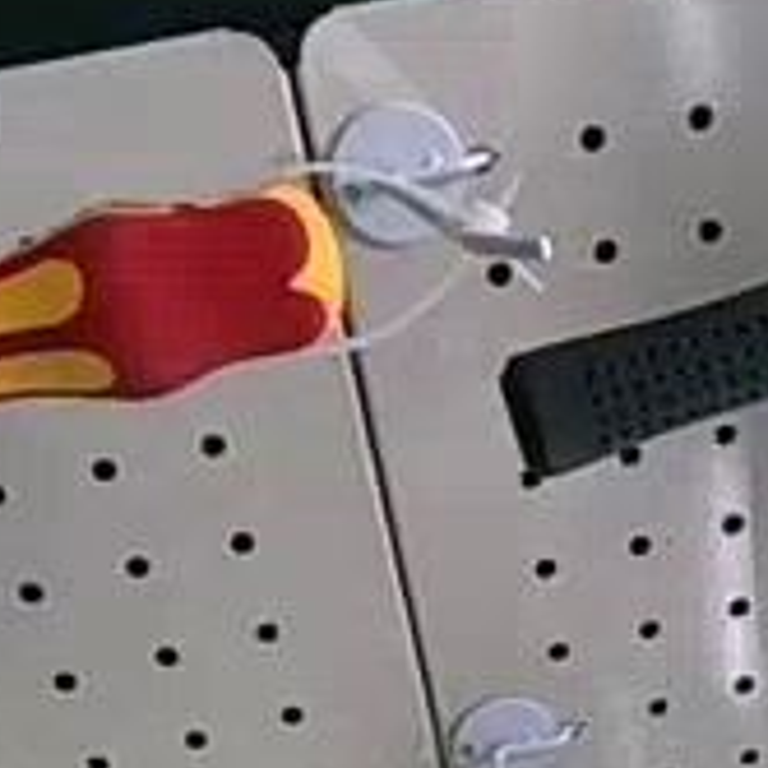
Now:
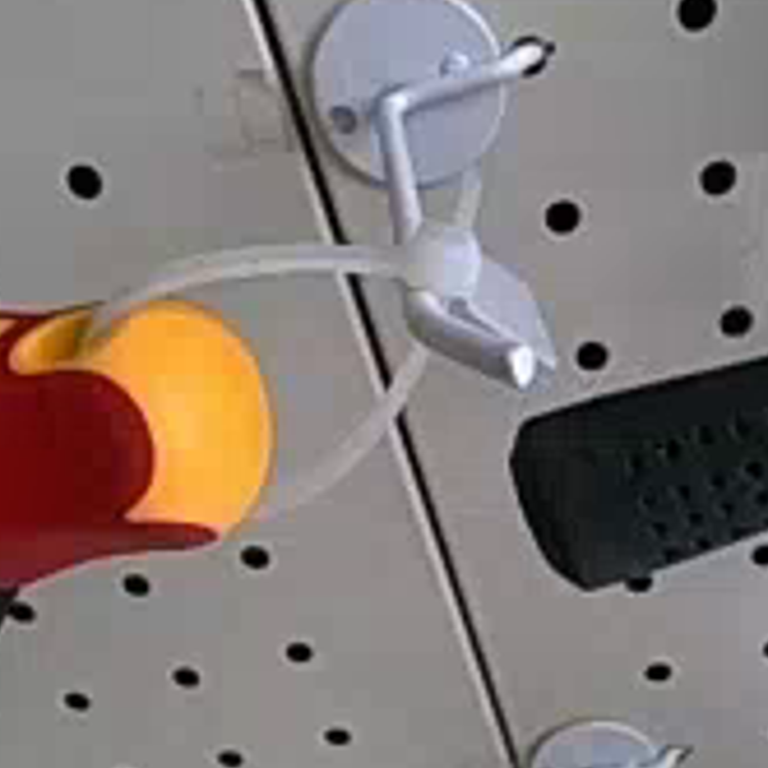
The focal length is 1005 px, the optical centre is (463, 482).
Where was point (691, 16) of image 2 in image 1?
[589, 141]
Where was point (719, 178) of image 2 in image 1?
[606, 251]
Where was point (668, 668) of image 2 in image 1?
[566, 647]
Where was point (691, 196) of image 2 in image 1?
[588, 263]
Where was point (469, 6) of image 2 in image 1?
[444, 121]
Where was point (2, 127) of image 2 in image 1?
[93, 181]
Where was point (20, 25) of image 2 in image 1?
[121, 110]
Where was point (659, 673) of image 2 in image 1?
[558, 652]
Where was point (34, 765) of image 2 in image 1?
[13, 749]
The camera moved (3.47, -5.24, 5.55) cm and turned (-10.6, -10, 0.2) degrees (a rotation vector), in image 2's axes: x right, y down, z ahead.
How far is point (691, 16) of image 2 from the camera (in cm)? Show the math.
In image 1: (589, 141)
Lens distortion: small
Corrected for the turn = (589, 141) rotated by (10.6, 10, -0.2) degrees = (792, -104)
Disparity in y = -104 − 16 = -120 px
Pixels from centre = -104 − 482 = -586 px
Depth = (focal length × move down − pixels from centre × move ahead) ÷ disparity = (1005 × (-5.24) − (-586) × 5.55) ÷ (-120) = (-5266.2 − (-3252.3)) ÷ (-120) = -2013.9 ÷ (-120) = 16.8 cm
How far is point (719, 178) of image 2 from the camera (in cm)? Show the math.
In image 1: (606, 251)
Lens distortion: small
Corrected for the turn = (606, 251) rotated by (10.6, 10, -0.2) degrees = (806, 28)
Disparity in y = 28 − 178 = -150 px
Pixels from centre = 28 − 482 = -454 px
Depth = (focal length × move down − pixels from centre × move ahead) ÷ disparity = (1005 × (-5.24) − (-454) × 5.55) ÷ (-150) = (-5266.2 − (-2519.7)) ÷ (-150) = -2746.5 ÷ (-150) = 18.3 cm
